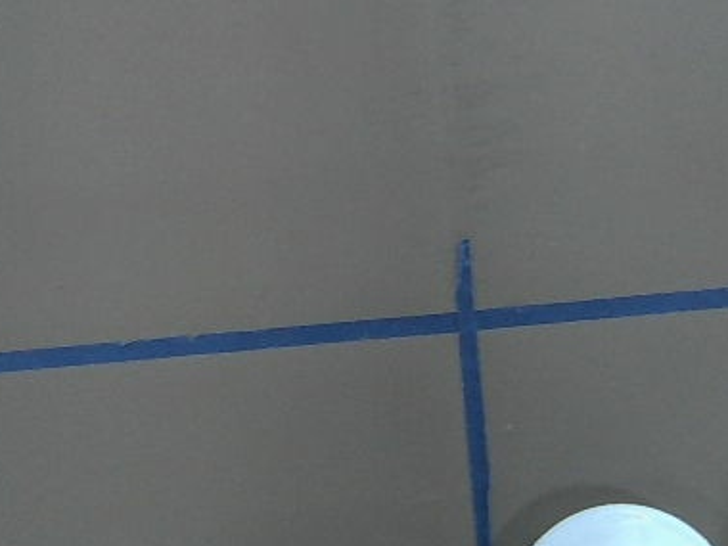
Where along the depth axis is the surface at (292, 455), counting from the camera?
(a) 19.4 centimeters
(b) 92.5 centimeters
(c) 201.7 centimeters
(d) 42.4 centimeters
(d)

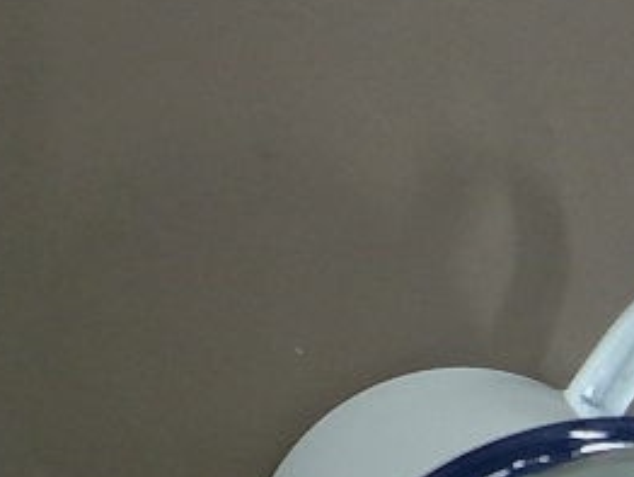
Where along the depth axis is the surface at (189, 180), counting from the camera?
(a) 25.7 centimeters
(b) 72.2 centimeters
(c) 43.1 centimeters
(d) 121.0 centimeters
(a)

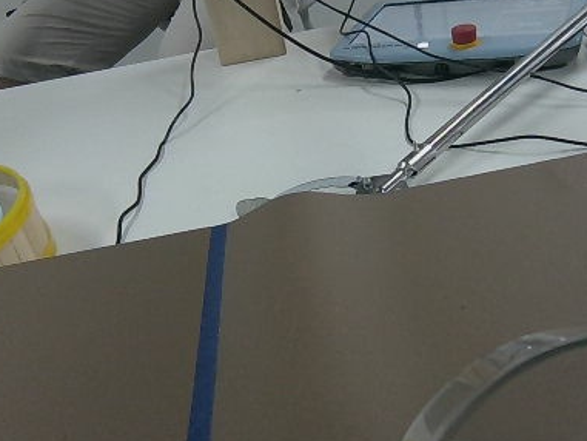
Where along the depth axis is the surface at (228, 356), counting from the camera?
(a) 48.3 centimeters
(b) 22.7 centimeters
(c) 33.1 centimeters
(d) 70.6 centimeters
(c)

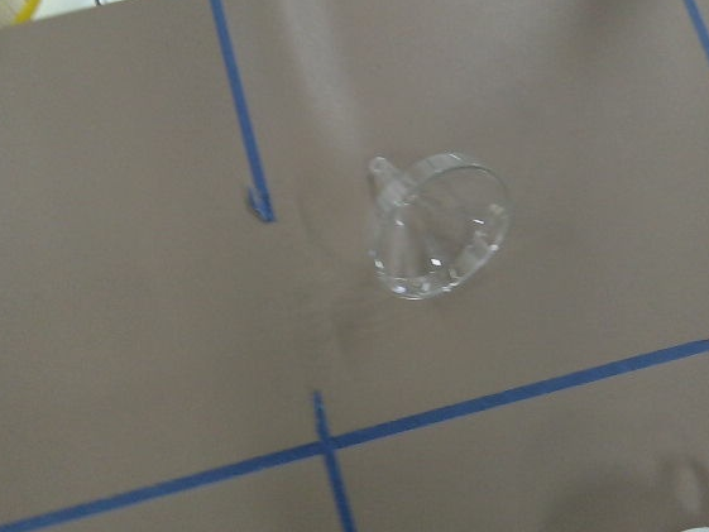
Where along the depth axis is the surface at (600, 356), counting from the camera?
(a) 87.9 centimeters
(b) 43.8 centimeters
(b)

